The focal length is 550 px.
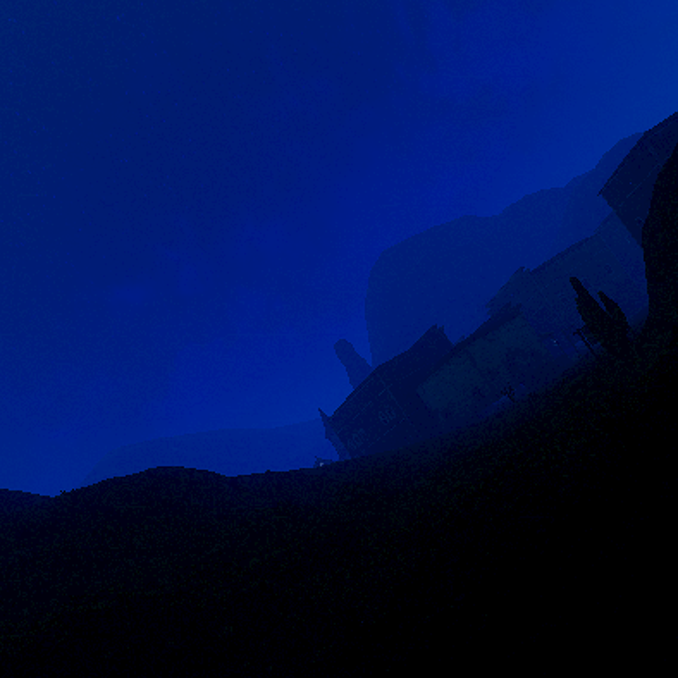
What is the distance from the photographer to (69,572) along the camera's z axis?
20.9 metres

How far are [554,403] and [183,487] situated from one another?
67.8ft

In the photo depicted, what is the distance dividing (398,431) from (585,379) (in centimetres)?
4000

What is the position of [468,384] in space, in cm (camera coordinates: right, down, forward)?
(1313, 463, 5425)

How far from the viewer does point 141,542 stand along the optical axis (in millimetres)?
22826

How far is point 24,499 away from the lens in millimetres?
37434

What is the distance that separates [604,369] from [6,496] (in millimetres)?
37571

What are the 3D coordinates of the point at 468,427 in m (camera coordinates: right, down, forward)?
(10.64, 7.25, 43.59)

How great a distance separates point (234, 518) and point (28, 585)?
7729 millimetres

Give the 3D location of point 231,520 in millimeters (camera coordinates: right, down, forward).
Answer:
(-4619, 7890, 23544)

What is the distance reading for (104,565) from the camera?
21.2 meters

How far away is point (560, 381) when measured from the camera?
1423 inches

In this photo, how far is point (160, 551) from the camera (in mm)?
21971

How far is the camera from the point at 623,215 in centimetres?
4789

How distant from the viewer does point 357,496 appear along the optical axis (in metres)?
23.8

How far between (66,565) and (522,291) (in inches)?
2498

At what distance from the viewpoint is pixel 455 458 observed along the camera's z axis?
1184 inches

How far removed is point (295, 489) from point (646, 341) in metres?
24.9
